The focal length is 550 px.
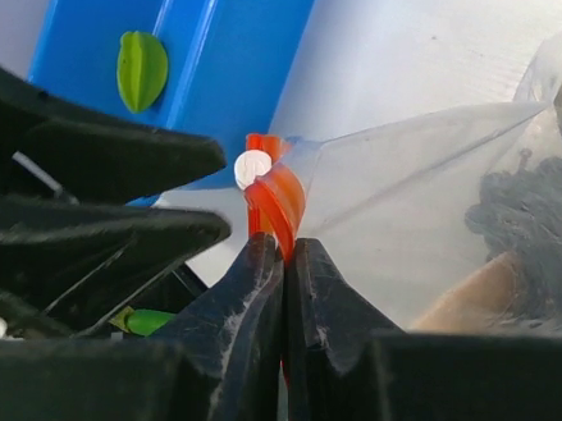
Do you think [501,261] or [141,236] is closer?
[141,236]

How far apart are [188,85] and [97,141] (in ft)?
0.610

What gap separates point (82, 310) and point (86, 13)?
1.585ft

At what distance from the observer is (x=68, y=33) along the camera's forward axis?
610mm

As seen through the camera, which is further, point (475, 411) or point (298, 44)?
point (298, 44)

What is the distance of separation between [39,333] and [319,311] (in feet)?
0.553

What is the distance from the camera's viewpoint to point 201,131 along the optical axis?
44.2cm

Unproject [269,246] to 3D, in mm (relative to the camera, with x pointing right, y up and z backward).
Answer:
(-3, -8, -130)

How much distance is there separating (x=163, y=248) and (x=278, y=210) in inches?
4.06

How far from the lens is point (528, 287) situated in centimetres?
34.0

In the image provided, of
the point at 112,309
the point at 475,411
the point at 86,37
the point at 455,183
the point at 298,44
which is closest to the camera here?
the point at 475,411

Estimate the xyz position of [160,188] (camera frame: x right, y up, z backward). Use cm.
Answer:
(-5.7, 1.1, -26.3)

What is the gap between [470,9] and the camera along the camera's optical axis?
39.2 cm

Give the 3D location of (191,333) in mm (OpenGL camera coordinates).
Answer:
(-13, -18, -81)

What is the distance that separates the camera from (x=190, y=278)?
58.0 cm

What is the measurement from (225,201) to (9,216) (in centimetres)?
36.4

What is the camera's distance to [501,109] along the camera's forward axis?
1.210ft

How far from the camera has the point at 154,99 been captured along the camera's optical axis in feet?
2.079

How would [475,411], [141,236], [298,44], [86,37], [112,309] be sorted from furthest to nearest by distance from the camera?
[86,37], [298,44], [112,309], [141,236], [475,411]

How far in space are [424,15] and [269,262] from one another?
0.358m

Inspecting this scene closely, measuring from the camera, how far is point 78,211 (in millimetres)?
207

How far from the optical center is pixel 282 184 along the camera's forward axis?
0.465ft

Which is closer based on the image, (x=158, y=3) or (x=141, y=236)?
(x=141, y=236)
